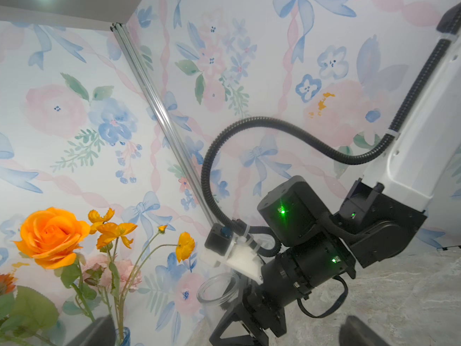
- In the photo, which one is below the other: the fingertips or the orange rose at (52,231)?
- The fingertips.
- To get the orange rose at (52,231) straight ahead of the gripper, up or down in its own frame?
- Down.
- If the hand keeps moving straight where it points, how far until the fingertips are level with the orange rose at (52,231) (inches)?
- 6.9 inches.
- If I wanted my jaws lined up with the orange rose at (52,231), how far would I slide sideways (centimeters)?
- 20.6 centimeters to the left.
